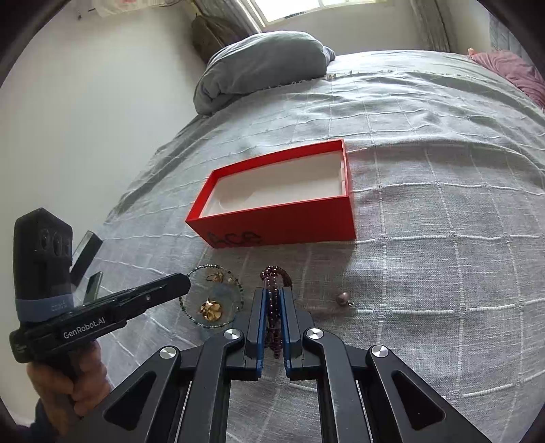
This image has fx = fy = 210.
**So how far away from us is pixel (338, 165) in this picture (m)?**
Somewhere near 0.198 m.

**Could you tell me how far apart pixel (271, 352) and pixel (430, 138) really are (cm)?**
They're about 31.2 cm apart.

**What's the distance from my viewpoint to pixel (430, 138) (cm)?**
Roughly 19.6 cm.

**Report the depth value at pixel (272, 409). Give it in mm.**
Around 130 mm.

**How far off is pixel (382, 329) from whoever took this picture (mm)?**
The depth is 135 mm.

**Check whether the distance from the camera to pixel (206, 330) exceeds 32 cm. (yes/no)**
No

